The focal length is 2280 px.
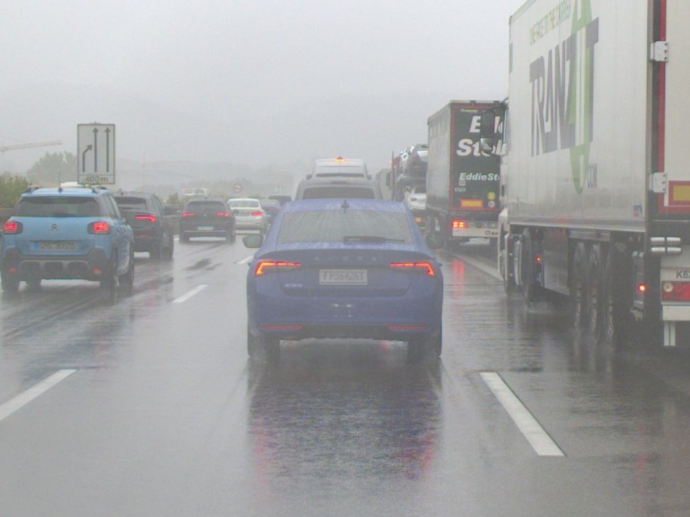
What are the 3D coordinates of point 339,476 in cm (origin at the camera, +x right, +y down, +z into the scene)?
(-5, 184, 1933)

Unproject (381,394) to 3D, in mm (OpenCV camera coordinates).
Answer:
(308, 1147, 19333)

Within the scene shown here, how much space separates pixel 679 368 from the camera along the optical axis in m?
18.0

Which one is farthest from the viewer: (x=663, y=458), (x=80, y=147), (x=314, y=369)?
(x=80, y=147)

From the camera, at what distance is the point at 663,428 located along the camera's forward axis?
18.0 metres

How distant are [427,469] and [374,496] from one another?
19.9 inches

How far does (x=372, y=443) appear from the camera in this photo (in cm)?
1939

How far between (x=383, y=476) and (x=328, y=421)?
66cm

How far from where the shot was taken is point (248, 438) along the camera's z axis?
762 inches

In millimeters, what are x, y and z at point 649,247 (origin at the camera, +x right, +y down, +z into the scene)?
(2420, -91, 18077)

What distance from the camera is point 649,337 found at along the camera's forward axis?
59.3ft

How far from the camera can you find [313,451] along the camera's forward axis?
19347mm

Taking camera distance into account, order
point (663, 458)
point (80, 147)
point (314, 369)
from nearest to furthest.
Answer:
point (663, 458), point (314, 369), point (80, 147)

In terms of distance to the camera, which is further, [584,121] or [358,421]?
[358,421]

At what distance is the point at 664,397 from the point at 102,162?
193 ft

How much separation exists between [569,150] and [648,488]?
2723 mm

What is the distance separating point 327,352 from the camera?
19.3m

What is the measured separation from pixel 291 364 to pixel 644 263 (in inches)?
129

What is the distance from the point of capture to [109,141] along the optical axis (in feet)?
249

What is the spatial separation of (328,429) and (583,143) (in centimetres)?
335

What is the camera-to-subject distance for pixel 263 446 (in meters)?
19.4

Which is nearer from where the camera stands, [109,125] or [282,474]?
[282,474]

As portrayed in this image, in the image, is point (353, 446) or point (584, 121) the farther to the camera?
point (353, 446)
